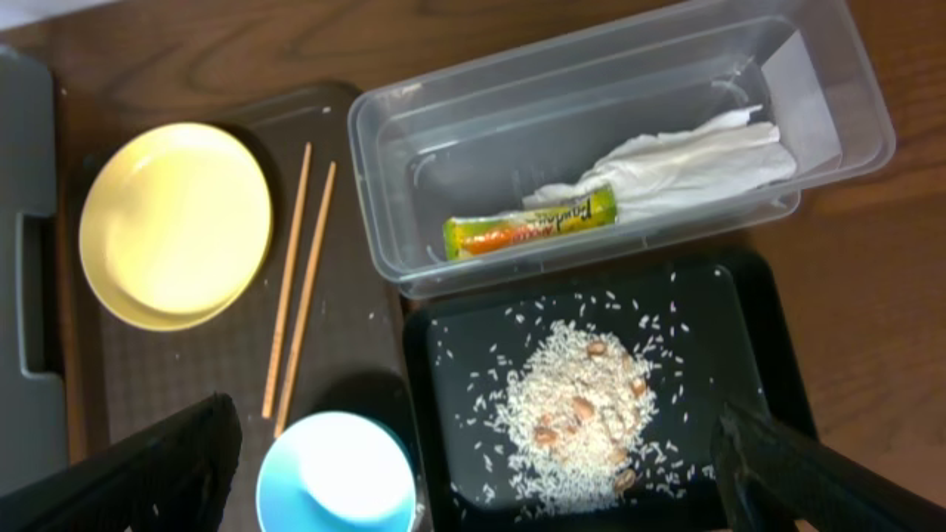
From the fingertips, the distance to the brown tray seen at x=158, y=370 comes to 432 mm.
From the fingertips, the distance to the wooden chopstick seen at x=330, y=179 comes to 367 mm.
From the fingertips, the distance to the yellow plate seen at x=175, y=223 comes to 445 mm.
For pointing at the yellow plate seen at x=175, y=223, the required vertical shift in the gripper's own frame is down.
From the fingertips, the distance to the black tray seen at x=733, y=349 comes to 335 mm.
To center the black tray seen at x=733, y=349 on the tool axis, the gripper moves 199 mm right and 138 mm down.
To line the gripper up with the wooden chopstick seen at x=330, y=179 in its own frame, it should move 124 mm left and 37 mm down.
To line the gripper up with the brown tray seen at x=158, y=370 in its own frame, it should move 277 mm left and 190 mm down.
